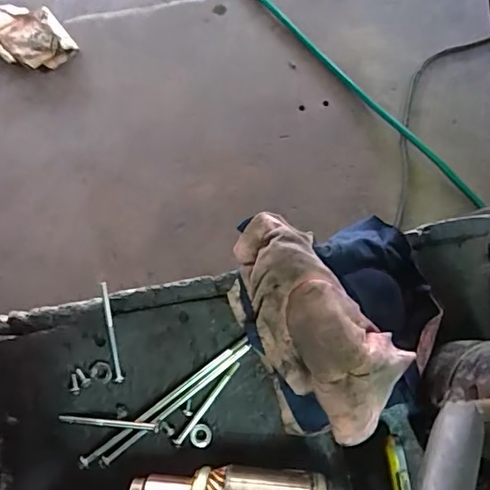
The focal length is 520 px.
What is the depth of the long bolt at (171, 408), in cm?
42.2
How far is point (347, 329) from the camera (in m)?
0.380
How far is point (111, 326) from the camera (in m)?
0.428
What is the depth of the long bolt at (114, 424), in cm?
41.6
